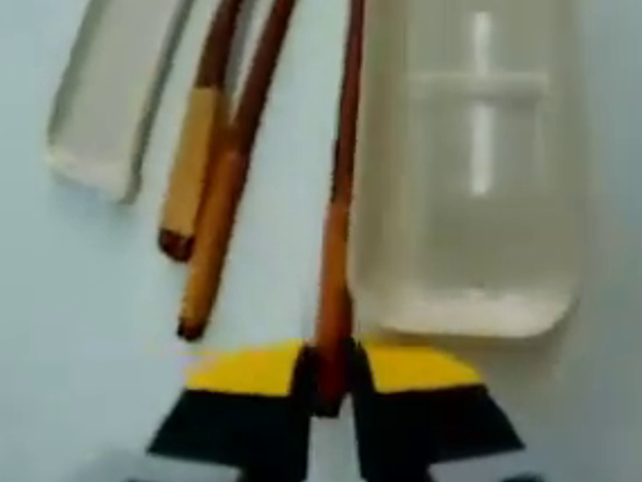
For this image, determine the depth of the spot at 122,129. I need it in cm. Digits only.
16.2

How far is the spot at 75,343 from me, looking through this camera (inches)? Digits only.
6.8

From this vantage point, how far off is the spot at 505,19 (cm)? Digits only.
11.2

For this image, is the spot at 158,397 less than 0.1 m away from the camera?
No.

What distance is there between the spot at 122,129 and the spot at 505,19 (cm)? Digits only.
13.7

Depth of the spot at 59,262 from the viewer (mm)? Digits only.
176

